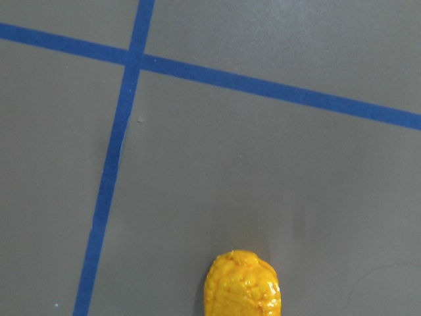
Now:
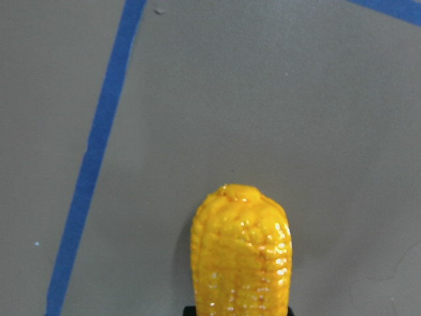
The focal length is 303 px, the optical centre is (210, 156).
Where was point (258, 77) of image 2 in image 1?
[220, 160]
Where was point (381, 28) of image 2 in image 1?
[308, 116]
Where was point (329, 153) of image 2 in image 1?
[282, 212]
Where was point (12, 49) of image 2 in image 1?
[31, 158]
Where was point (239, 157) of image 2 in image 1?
[212, 222]
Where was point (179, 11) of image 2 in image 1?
[155, 119]
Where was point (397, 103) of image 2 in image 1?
[328, 170]
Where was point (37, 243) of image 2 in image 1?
[56, 305]
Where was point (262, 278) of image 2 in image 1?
out of view
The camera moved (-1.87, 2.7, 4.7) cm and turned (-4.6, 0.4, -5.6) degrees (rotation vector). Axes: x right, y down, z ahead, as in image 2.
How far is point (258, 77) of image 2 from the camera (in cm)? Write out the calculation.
Same point in image 1: (220, 160)
Lens distortion: small
With the camera's turn undone = (220, 160) rotated by (4.6, -0.4, 5.6) degrees = (219, 137)
Disparity in y = 137 - 77 = 60 px
Pixels from centre = 137 - 156 = -19 px
Depth = (focal length · move down - pixels from centre · move ahead) / disparity = (303 · 2.7 - (-19) · 4.7) / 60 = (818.1 - (-89.3)) / 60 = 907.4 / 60 = 15.1 cm
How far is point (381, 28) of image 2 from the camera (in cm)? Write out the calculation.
Same point in image 1: (308, 116)
Lens distortion: small
With the camera's turn undone = (308, 116) rotated by (4.6, -0.4, 5.6) degrees = (312, 101)
Disparity in y = 101 - 28 = 73 px
Pixels from centre = 101 - 156 = -55 px
Depth = (focal length · move down - pixels from centre · move ahead) / disparity = (303 · 2.7 - (-55) · 4.7) / 73 = (818.1 - (-258.5)) / 73 = 1076.6 / 73 = 14.7 cm
